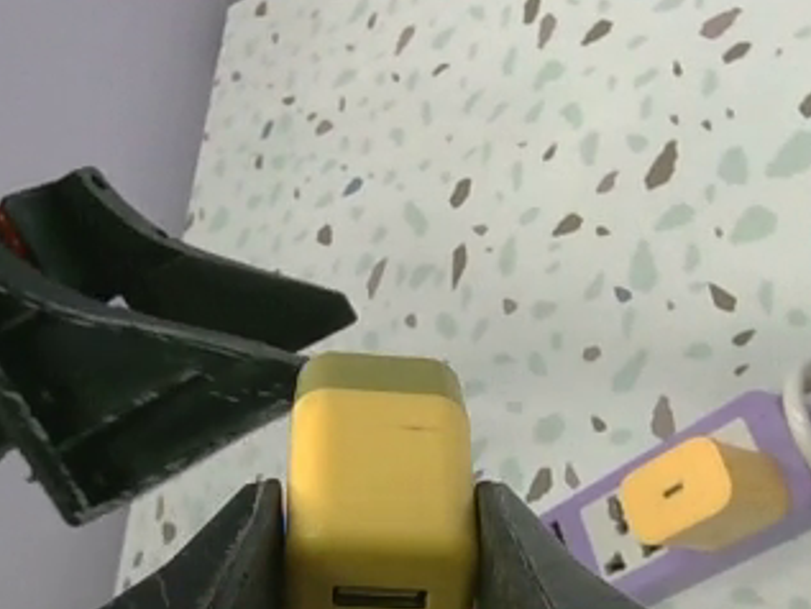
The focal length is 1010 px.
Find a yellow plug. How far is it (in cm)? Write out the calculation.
Pixel: (707, 492)
Opposite edges: (632, 531), (774, 460)
Span in the image = sqrt((774 - 632)**2 + (531 - 460)**2) = 159 px
True span ~ 5.6 cm
Distance from the camera = focal length * true span / span in the image = 1010 * 5.6 / 159 = 35.6 cm
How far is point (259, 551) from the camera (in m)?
0.121
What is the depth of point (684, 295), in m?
0.453
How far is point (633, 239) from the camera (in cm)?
48.3
